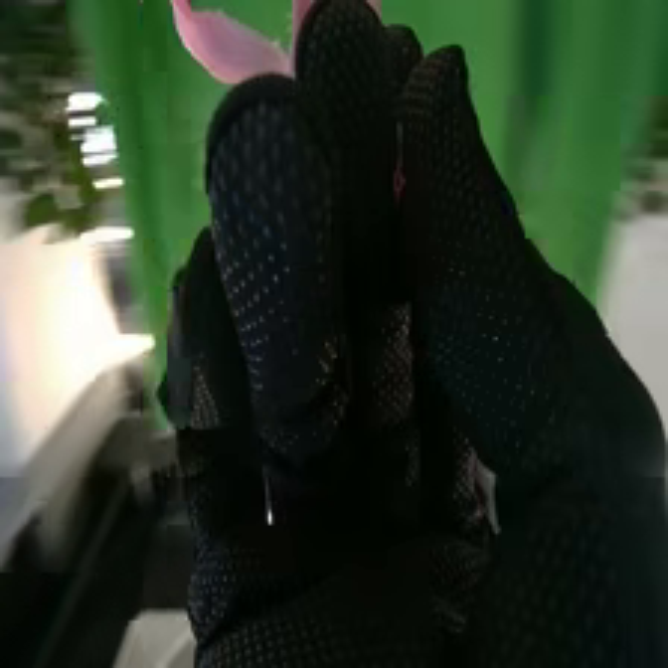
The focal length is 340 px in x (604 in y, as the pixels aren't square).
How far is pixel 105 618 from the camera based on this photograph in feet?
7.806

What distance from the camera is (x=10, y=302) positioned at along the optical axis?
2464mm

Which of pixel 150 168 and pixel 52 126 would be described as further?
pixel 52 126

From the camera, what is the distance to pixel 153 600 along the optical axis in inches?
97.97

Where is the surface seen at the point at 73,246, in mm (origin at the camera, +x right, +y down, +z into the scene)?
(-2360, -431, 2982)

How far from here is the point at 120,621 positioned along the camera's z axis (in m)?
2.379

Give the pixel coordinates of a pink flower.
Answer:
(234, 43)

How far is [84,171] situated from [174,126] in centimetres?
208.4

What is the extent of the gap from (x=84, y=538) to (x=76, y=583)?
583mm

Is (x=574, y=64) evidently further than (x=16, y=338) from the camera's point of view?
No

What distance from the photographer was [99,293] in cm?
325.8

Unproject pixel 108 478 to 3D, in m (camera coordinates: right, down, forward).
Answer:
(-2.242, 0.812, 3.280)

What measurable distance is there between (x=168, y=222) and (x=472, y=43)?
108.2cm

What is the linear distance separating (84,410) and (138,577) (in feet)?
4.053

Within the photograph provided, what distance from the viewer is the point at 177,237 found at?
46.89 inches

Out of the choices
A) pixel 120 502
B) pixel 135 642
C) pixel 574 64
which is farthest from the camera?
pixel 120 502

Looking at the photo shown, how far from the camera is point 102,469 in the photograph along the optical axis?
10.810ft

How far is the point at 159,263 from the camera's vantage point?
3.969ft
